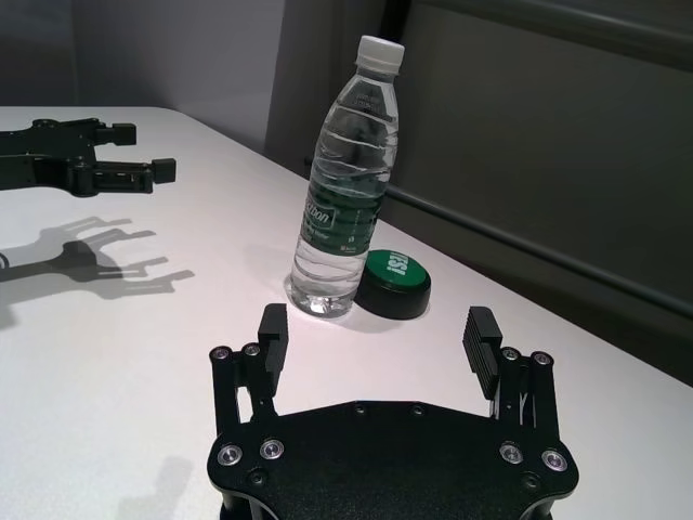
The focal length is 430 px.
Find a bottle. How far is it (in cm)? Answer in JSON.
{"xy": [357, 141], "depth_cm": 30.8}
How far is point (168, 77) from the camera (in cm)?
78.5
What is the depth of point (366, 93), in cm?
30.1
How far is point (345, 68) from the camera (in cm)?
88.8
